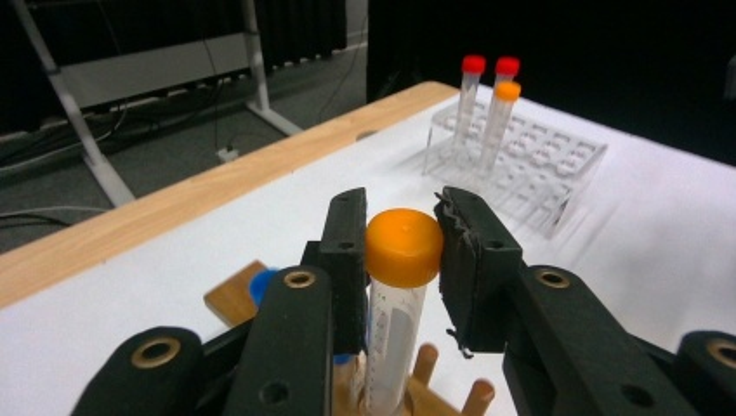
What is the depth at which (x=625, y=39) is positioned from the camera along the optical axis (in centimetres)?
81.1

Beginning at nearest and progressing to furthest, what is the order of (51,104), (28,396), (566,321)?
1. (566,321)
2. (28,396)
3. (51,104)

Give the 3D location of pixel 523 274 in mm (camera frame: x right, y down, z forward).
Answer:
(30, 13, 72)

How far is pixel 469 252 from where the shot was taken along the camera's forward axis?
0.251 ft

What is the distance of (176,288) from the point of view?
301 millimetres

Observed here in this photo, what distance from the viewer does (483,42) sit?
112.7 cm

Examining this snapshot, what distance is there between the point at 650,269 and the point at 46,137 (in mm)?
2122

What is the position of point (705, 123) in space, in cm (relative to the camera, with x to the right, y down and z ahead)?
(67.1, -16.9, 74.4)

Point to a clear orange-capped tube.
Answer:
[400,286]

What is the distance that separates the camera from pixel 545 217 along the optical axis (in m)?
0.377

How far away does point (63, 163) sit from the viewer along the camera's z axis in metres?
1.511

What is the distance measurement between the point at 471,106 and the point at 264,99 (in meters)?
1.605

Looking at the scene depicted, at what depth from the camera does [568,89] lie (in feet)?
3.120

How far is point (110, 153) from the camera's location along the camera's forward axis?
1.578 metres

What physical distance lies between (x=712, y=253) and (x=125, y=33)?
2.047m

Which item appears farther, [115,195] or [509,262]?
[115,195]

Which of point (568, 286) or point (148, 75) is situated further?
point (148, 75)

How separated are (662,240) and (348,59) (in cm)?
247.6
